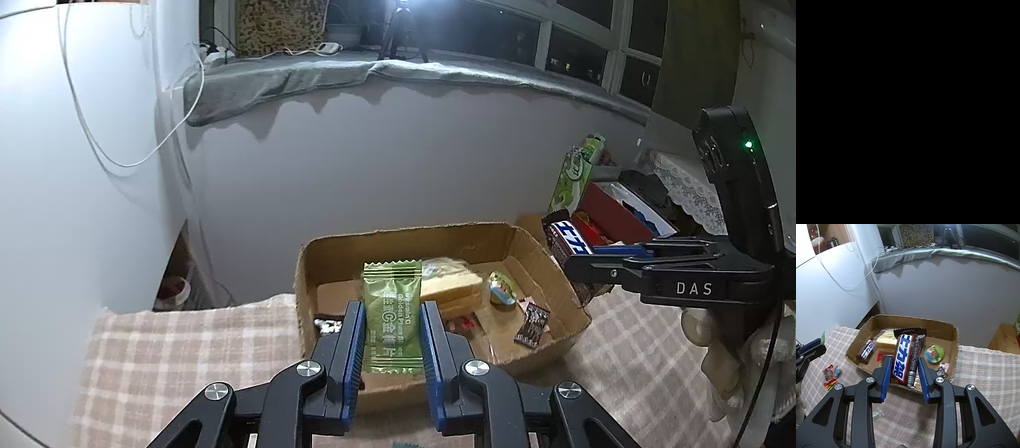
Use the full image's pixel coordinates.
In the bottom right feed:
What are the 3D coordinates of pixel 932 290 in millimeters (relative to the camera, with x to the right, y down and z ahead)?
(148, -274, 582)

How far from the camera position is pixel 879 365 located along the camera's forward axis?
268mm

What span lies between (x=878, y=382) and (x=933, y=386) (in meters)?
0.044

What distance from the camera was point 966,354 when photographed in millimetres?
244

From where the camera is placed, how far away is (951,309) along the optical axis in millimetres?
638

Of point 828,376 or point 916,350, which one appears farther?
point 828,376

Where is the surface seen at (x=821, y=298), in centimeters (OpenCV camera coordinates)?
(-41.1, -18.0, 35.9)

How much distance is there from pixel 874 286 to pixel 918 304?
35.6 cm

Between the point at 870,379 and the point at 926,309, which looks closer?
the point at 870,379

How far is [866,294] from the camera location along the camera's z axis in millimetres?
650

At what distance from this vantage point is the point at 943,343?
0.898 ft

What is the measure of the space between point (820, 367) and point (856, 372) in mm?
203

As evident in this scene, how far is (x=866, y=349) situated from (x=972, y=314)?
65.6 centimetres

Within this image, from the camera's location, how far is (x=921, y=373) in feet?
0.316

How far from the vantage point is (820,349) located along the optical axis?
12.6cm

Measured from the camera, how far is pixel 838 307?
472mm

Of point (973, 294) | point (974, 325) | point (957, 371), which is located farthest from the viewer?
point (974, 325)
